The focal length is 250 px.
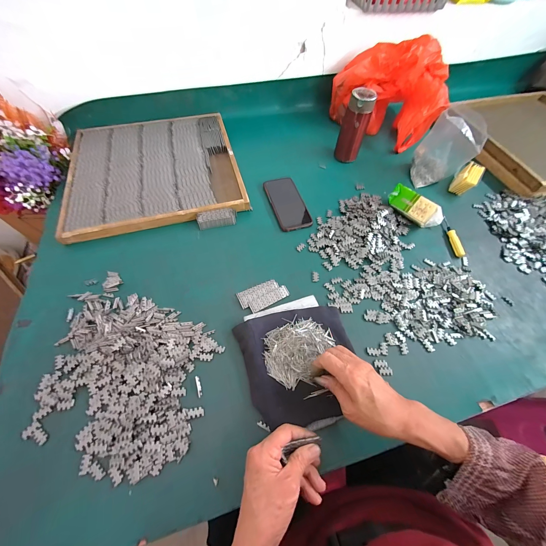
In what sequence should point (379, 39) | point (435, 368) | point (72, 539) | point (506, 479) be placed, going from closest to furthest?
point (506, 479) → point (72, 539) → point (435, 368) → point (379, 39)

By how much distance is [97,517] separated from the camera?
307 millimetres

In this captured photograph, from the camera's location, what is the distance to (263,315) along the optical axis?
1.429 ft

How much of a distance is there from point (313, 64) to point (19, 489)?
1070mm

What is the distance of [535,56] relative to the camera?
850mm

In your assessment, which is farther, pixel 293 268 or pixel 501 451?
pixel 293 268

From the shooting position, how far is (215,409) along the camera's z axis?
37.1 cm

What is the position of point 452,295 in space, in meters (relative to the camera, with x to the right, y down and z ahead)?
(0.345, 0.042, 0.476)

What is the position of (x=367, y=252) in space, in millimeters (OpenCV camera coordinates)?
(200, -42, 525)

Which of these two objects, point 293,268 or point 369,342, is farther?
point 293,268

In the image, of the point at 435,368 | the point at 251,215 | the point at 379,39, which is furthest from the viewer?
the point at 379,39

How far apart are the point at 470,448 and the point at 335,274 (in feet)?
1.029

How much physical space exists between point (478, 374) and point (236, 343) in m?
0.404

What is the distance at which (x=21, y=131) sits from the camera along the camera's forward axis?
0.577 m

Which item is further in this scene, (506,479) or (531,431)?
(531,431)

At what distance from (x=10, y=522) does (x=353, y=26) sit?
1.177 m

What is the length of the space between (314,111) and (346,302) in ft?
2.210

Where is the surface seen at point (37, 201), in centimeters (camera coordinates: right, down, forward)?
(-59.3, -17.9, 62.5)

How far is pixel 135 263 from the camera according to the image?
49.2 centimetres

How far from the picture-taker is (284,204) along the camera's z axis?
579 mm

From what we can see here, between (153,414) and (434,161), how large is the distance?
81.6 centimetres

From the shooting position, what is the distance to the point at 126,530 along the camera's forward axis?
0.984 ft

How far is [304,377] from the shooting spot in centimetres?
38.9
